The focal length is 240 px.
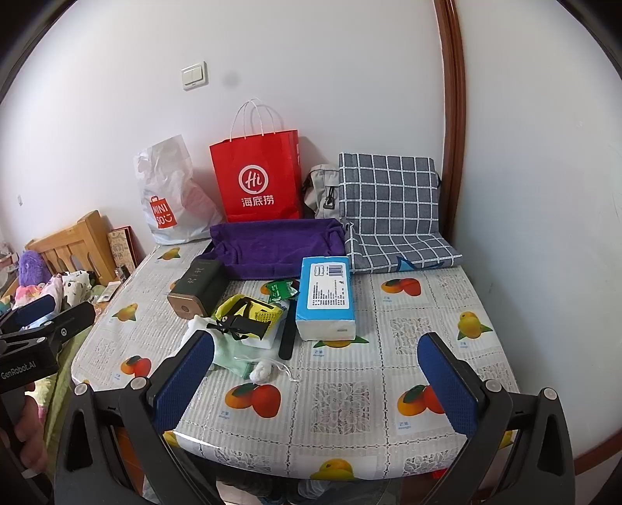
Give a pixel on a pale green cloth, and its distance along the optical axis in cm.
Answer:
[229,356], 33.5 cm

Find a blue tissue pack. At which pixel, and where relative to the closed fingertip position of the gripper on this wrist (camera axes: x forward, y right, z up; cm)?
(326, 297), offset (24.9, 1.6, -1.6)

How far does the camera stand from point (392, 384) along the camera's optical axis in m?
0.303

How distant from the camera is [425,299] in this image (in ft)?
1.417

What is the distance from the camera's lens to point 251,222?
0.664 meters

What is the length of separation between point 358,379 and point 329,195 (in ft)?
1.577

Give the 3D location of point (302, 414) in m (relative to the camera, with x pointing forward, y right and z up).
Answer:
(0.279, -0.018, -0.203)

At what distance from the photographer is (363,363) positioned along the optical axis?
0.337 metres

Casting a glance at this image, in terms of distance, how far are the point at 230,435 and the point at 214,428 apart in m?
0.027

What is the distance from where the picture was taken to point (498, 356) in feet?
0.993

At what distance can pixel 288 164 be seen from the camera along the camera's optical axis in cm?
59.0

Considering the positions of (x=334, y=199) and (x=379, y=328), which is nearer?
(x=379, y=328)

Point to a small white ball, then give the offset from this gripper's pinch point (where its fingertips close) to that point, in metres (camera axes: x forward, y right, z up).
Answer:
[261, 370], offset (0.185, -0.079, -0.117)

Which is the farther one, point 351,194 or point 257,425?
point 351,194

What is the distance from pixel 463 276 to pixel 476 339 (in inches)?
7.05

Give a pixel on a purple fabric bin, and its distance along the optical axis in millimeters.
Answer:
(278,244), 617 millimeters

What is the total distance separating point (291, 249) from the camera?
1.946ft

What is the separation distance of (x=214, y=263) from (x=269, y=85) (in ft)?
1.784

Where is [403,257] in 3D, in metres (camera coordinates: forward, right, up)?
(0.500, 0.192, 0.015)

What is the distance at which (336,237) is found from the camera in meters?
0.569

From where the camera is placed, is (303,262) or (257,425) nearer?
(257,425)
